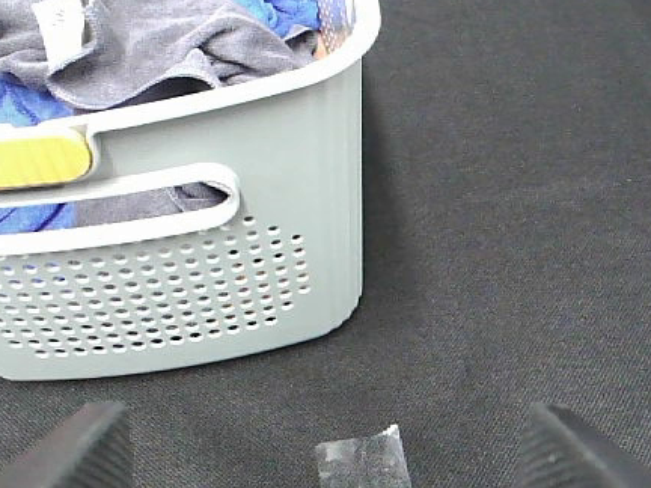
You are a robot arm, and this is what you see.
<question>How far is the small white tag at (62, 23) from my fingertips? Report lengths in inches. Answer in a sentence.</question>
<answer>Measured at the fingertips, my distance to the small white tag at (62, 23) is 15 in.</answer>
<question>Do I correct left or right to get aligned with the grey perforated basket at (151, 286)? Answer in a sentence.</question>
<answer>Relative to my fingers, the grey perforated basket at (151, 286) is on my left.</answer>
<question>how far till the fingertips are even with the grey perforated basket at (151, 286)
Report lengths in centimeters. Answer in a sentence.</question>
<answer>Along the tool axis, the grey perforated basket at (151, 286) sits beyond the tool tip by 22 cm.</answer>
